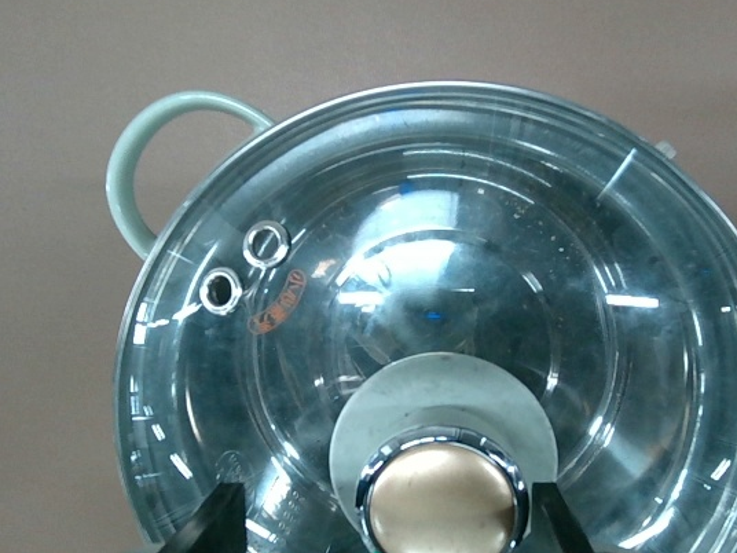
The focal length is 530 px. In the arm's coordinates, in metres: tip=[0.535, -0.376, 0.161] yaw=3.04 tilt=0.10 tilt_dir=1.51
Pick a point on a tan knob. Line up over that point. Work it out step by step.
Tan knob: at (442, 508)
Where the gripper would land: (389, 498)
Offset right in the image ≈ 0.016 m
Offset up in the image ≈ 0.013 m
Image right, in the arm's axes = (cos(yaw), sin(yaw)) = (cos(3.04), sin(3.04)) = (-0.995, 0.101)
Image up, in the arm's axes = (-sin(yaw), cos(yaw)) = (-0.101, -0.995)
Move = offset right × image right + offset up × image up = 0.016 × (-0.995, 0.101) + 0.013 × (-0.101, -0.995) = (-0.017, -0.011) m
New position = tip + move = (0.535, -0.376) + (-0.017, -0.011) = (0.518, -0.387) m
Length of the move = √((-0.017)² + (-0.011)²) = 0.02025 m
Already lined up (within 0.02 m)? 0.02025 ≥ 0.02, so no
